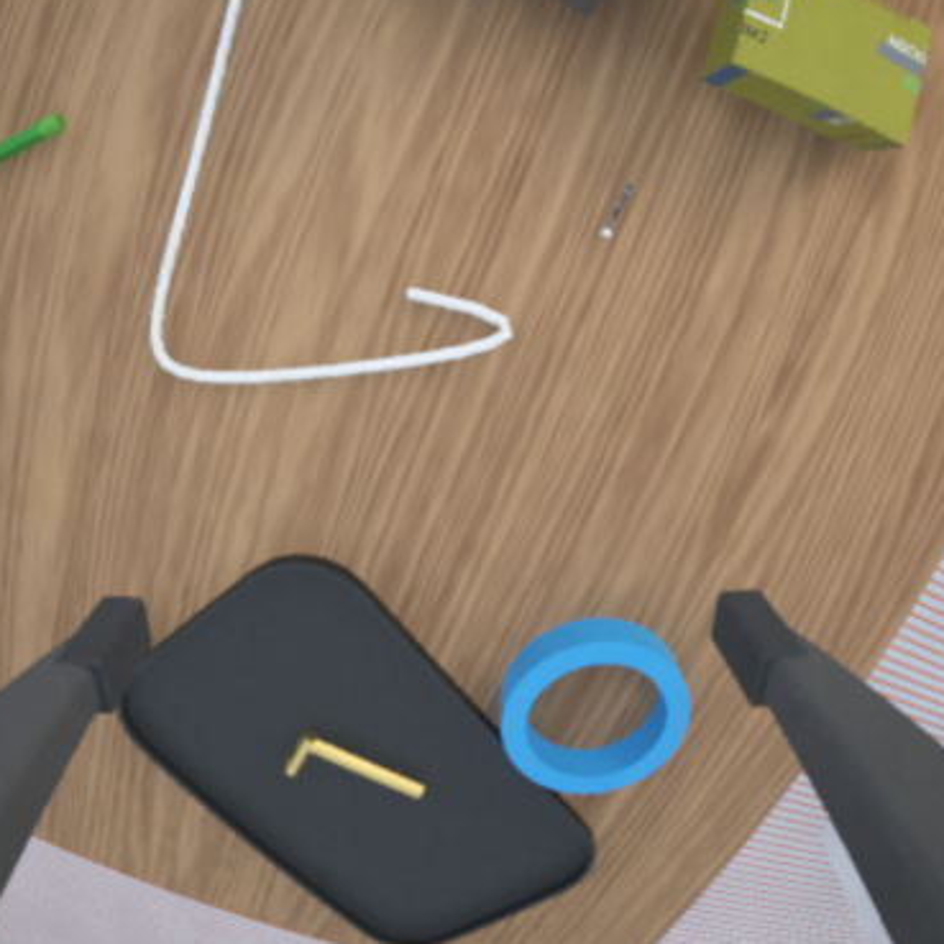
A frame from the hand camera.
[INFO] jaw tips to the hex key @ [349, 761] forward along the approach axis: 22.1 centimeters.
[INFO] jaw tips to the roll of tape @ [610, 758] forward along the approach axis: 21.4 centimeters.
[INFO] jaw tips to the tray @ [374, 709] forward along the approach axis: 22.8 centimeters.
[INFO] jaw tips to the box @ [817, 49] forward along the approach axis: 18.5 centimeters.
